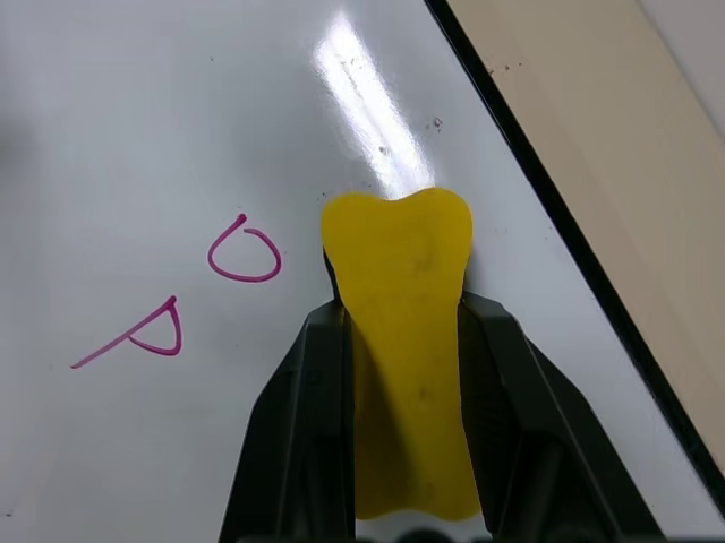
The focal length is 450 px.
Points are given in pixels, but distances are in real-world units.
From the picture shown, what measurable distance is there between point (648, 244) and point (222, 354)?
116 millimetres

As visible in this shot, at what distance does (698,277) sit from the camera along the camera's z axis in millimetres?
110

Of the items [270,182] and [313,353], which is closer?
[313,353]

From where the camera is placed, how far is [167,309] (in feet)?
0.420

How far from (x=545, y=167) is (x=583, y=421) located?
0.236 feet

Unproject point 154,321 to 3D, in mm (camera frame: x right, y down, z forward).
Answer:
(-58, 14, 129)

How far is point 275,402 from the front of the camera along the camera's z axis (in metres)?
0.069

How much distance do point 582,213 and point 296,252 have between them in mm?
75

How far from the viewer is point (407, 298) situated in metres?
0.091

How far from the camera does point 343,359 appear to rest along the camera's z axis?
7.7 centimetres

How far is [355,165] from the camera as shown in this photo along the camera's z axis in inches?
4.76

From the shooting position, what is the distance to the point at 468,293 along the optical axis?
95 mm

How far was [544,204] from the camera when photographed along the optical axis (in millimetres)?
114

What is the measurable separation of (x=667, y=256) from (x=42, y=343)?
176 mm

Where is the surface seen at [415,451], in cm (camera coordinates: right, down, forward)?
(1.2, 3.6, 9.0)

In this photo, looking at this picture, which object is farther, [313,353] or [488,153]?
[488,153]

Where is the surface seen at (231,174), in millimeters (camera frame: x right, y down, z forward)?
(-35, -27, 126)

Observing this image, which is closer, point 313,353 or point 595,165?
point 313,353

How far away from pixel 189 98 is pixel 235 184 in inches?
1.15

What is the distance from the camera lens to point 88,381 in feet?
0.432

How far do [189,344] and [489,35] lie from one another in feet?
0.385
